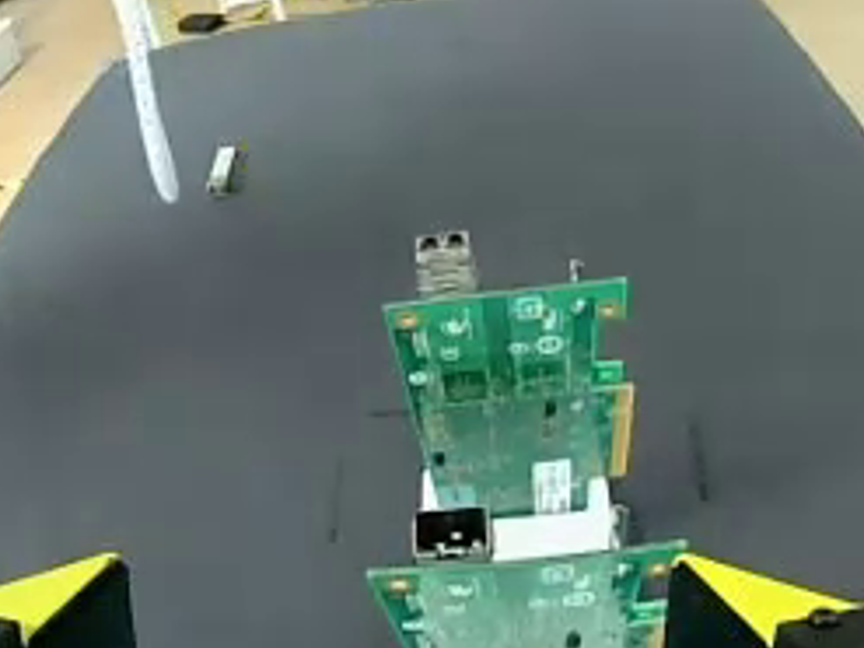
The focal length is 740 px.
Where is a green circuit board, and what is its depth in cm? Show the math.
Position in the image: (522, 411)
Opposite edges: (411, 414), (630, 390)
Size in the image = sqrt((630 - 411)**2 + (414 - 390)**2) = 220 px
Actual size ~ 6.8 cm
Distance = focal length * actual size / size in the image = 740 * 6.8 / 220 = 22.9 cm
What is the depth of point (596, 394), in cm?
22.3
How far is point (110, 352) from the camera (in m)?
0.420
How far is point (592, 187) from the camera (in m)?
0.453
